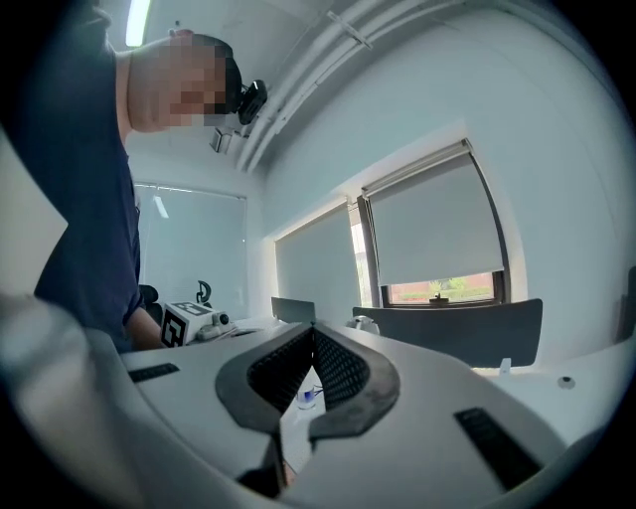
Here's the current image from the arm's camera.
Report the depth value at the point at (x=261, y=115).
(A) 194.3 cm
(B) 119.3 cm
B
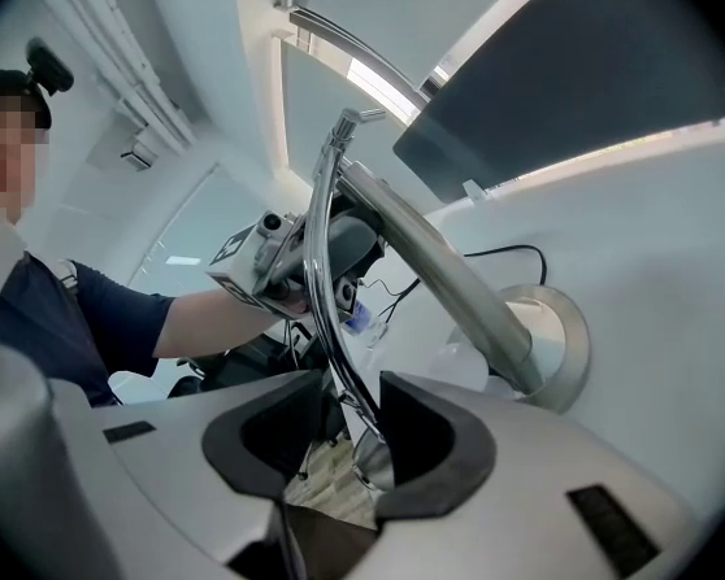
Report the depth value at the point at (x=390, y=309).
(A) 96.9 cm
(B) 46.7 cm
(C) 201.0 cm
B
